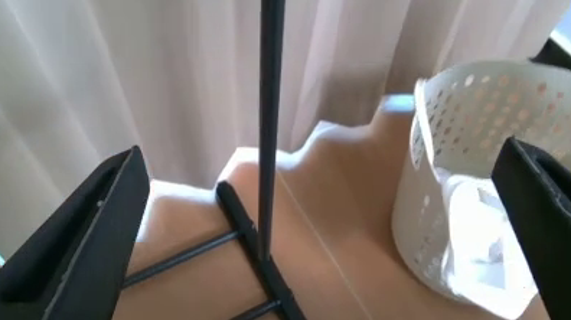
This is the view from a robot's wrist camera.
Tell me the distance from the viewpoint to the spot at (178, 307).
1. 0.483 m 2. 0.902 m
2

Tell me the distance from the viewpoint to the spot at (413, 306).
1. 0.929 m 2. 0.639 m
1

Tell me the distance from the viewpoint to the spot at (206, 110).
1. 0.387 m 2. 0.842 m
2

Tell me the distance from the viewpoint to the spot at (195, 219).
1. 0.519 m 2. 1.020 m
2

